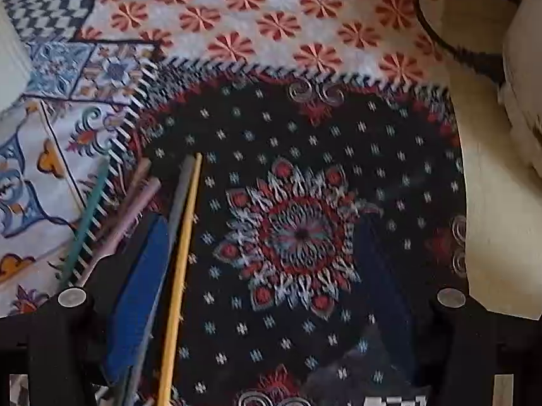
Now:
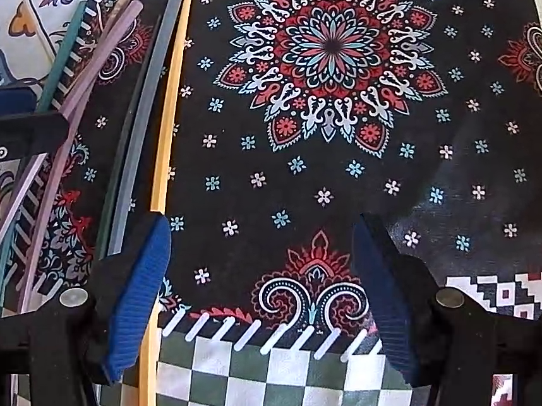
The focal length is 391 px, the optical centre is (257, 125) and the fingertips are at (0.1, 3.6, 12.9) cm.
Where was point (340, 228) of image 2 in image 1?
[295, 364]
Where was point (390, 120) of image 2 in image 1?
[336, 295]
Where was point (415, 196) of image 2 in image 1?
[348, 346]
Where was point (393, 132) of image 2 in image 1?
[337, 303]
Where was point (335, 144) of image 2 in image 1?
[296, 310]
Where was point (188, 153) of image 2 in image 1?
[193, 305]
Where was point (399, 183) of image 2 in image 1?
[338, 337]
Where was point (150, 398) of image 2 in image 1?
out of view
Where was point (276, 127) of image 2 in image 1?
[256, 294]
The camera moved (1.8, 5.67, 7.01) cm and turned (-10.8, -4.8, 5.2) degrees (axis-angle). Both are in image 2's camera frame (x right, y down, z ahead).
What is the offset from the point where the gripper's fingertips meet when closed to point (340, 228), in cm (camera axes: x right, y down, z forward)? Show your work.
In image 1: (295, 364)
Lens distortion: too large to triangulate
Depth by eye ~ 14.5 cm
Right of the camera ~ 3.2 cm
Down from the camera ~ 4.0 cm
From the fingertips = (right, down, depth) - fingertips = (3.2, 4.0, 14.5) - (0.1, 3.6, 12.9) = (3.1, 0.4, 1.6) cm
Is that point where the fingertips would close? maybe
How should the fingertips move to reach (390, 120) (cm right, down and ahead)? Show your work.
In image 1: (336, 295)
Lens distortion: too large to triangulate
Depth by eye ~ 15.8 cm
Right of the camera ~ 5.6 cm
Down from the camera ~ -0.2 cm
From the fingertips = (right, down, depth) - fingertips = (5.6, -0.2, 15.8) - (0.1, 3.6, 12.9) = (5.5, -3.8, 2.9) cm
Is that point where the fingertips would close? no
